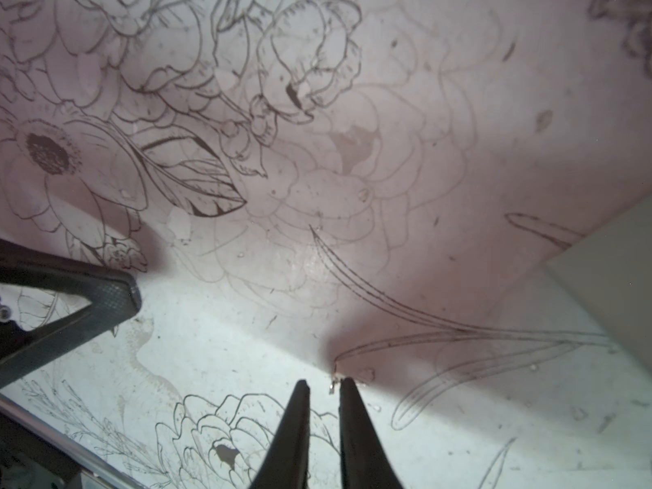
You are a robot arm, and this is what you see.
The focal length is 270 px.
Input: What is the depth value of the point at (536, 433)? Tell me briefly.
Output: The point at (536, 433) sits 9.2 centimeters from the camera.
Input: What is the depth value of the point at (178, 197)? Tell me briefly.
Output: The point at (178, 197) sits 10.2 centimeters from the camera.
Input: What is the depth value of the point at (389, 125)? Tell me briefly.
Output: The point at (389, 125) sits 7.5 centimeters from the camera.
Input: What is the depth value of the point at (485, 198)? Tell me briefly.
Output: The point at (485, 198) sits 7.4 centimeters from the camera.
Input: What is the depth value of the point at (109, 95)? Tell me briefly.
Output: The point at (109, 95) sits 9.7 centimeters from the camera.
Input: What is the depth value of the point at (473, 272)? Tell me briefly.
Output: The point at (473, 272) sits 8.1 centimeters from the camera.
